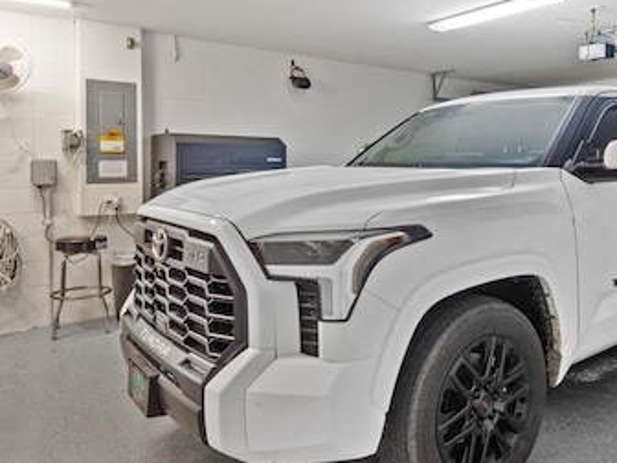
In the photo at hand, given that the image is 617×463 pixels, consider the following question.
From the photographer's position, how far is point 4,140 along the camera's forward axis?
205 inches

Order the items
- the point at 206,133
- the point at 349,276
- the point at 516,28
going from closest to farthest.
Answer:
the point at 349,276 → the point at 516,28 → the point at 206,133

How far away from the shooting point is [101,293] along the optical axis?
534 cm

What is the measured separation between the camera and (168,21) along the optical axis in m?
5.22

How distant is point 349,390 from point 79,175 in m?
4.47

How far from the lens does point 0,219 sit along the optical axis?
5.19 meters

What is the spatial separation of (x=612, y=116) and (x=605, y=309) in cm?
103

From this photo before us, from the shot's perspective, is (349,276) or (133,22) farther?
(133,22)

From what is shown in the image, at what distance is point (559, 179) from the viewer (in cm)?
213

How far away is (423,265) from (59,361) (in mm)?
3476

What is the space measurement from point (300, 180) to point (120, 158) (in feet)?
12.6

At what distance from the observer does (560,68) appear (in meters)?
6.84

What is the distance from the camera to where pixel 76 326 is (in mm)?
5389

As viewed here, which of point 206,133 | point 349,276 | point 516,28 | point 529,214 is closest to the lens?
point 349,276

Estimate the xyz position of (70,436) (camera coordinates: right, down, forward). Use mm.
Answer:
(-1160, 1030, 3077)

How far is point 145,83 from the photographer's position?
5.78 metres

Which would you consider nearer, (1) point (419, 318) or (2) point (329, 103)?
(1) point (419, 318)

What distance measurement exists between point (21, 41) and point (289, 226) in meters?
4.52

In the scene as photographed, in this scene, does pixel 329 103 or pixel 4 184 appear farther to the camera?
pixel 329 103

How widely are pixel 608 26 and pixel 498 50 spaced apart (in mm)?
1443

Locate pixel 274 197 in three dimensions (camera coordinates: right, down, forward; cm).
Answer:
(-10, -12, 186)

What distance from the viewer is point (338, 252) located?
5.56 feet

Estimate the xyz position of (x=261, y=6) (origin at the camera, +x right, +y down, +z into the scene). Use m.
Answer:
(-0.36, -1.88, 4.54)
